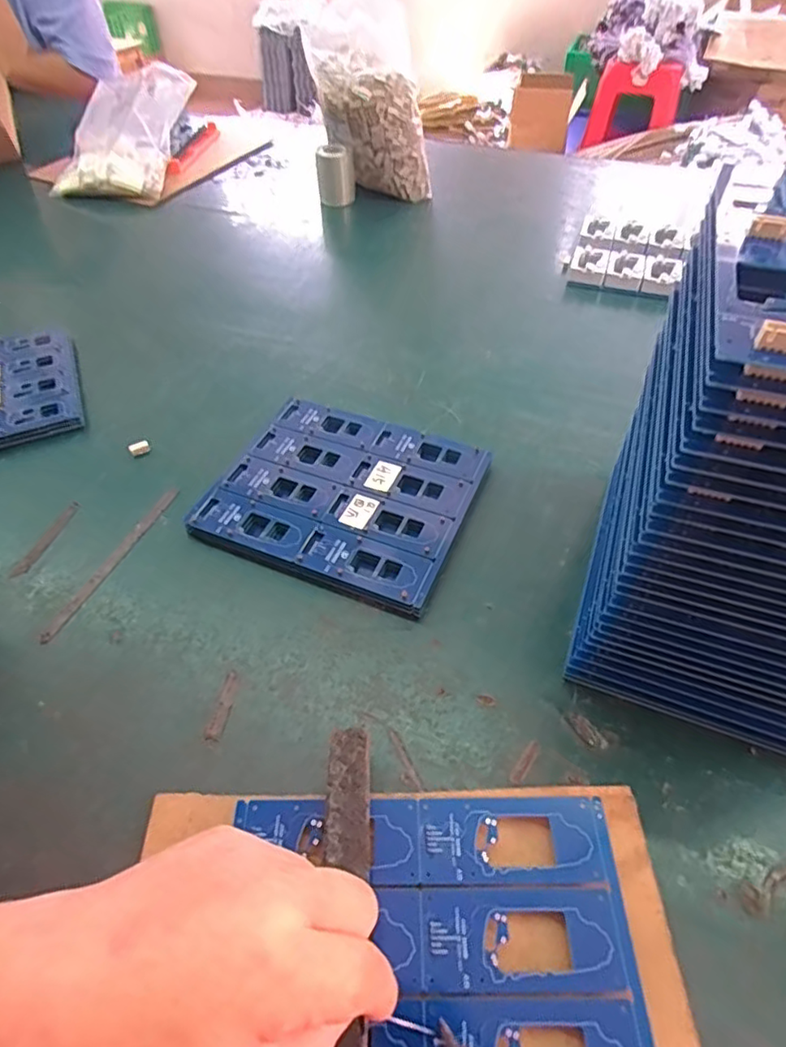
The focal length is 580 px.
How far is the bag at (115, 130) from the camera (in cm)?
90.6
